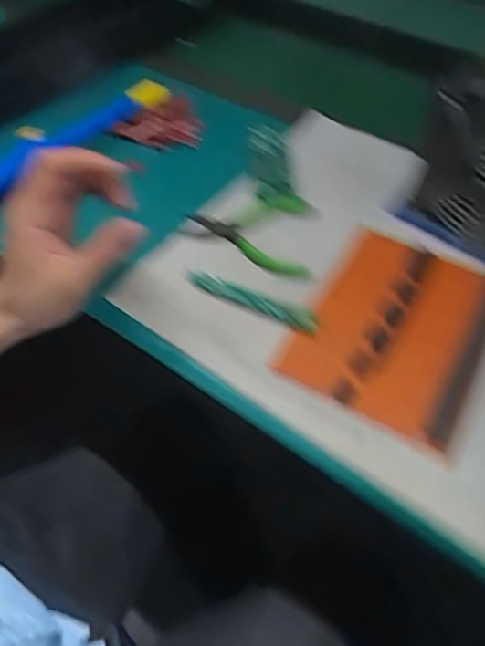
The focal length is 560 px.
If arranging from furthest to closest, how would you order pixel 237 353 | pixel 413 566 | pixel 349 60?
pixel 349 60 > pixel 413 566 > pixel 237 353

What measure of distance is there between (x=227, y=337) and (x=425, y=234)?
0.196m

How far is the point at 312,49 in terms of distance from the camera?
2.308ft

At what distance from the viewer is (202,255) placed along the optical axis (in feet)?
1.519

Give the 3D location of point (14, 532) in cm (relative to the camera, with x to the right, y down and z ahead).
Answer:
(-20.8, 19.0, 51.3)

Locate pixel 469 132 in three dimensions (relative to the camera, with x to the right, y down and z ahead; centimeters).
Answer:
(17.1, -14.4, 42.1)

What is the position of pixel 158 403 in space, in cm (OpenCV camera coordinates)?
(-9.4, 9.0, 62.4)

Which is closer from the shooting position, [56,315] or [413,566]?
[56,315]

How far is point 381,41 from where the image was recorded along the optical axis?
65.4cm

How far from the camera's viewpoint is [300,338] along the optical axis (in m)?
0.414

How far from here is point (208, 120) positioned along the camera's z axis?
567 mm

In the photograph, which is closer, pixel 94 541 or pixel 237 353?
pixel 237 353

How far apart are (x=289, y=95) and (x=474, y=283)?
0.337m

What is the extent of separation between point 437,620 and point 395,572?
5.7 cm

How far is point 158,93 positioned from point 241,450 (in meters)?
0.386

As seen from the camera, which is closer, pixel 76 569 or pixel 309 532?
pixel 76 569

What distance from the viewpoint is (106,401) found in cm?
63.0

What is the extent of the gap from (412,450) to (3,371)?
461 millimetres

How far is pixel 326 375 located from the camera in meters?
0.394

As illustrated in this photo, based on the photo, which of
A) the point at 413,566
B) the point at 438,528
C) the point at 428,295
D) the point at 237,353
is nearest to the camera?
the point at 438,528

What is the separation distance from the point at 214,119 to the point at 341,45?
23.6 centimetres

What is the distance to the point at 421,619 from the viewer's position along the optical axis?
0.572m

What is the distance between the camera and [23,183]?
0.341 meters
